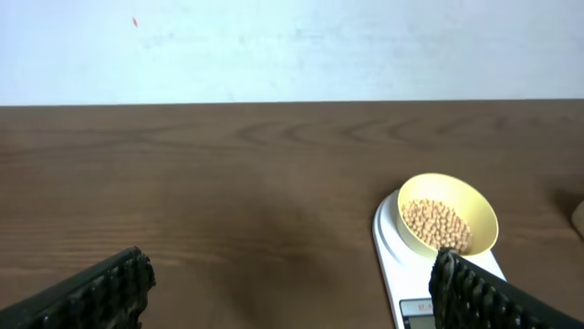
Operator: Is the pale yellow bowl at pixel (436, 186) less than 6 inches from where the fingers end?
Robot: No
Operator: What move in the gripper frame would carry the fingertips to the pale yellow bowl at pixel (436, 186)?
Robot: Right: 7.7 inches, down: 5.2 inches, forward: 11.1 inches
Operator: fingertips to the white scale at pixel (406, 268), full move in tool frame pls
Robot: Right: 5.5 inches, down: 8.1 inches, forward: 8.0 inches
